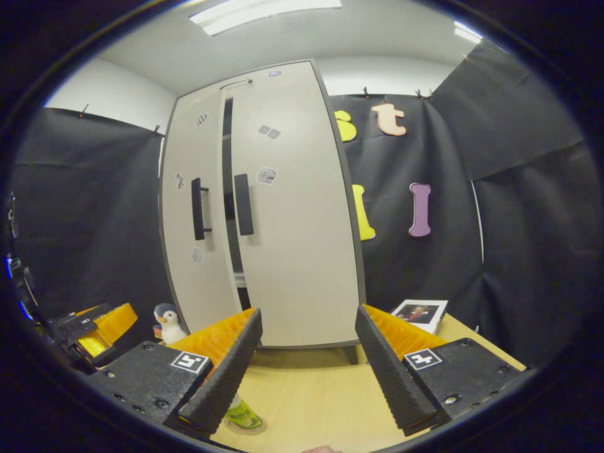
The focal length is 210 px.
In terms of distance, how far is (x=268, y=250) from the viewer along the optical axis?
431mm

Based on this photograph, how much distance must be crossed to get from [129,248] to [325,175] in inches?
32.41

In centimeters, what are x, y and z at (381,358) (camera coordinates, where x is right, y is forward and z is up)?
(4.3, 8.0, -8.0)

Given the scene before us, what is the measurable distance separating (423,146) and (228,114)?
3.039ft

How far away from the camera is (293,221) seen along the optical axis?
16.76 inches

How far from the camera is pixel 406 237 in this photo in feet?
2.860

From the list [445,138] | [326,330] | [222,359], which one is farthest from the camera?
[445,138]

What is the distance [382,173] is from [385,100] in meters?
0.587

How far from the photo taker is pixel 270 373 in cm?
44.7

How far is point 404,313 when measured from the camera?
22.48 inches

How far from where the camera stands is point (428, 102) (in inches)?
32.33

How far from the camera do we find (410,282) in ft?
2.900

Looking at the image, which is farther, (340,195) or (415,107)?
(415,107)

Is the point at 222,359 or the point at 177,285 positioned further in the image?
the point at 177,285

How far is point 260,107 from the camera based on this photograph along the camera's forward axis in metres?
0.439

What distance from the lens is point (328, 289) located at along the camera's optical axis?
0.419 metres

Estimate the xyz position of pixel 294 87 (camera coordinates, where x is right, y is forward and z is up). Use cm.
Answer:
(-2.2, 43.3, 44.2)

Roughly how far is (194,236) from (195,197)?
0.113 meters

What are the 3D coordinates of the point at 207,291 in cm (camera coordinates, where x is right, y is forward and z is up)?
(-24.3, 45.3, -18.9)

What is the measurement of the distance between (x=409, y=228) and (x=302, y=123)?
29.03 inches

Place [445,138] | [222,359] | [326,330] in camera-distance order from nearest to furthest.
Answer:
[222,359] → [326,330] → [445,138]

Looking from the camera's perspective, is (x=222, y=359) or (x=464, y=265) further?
(x=464, y=265)

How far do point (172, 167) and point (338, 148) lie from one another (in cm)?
46.2
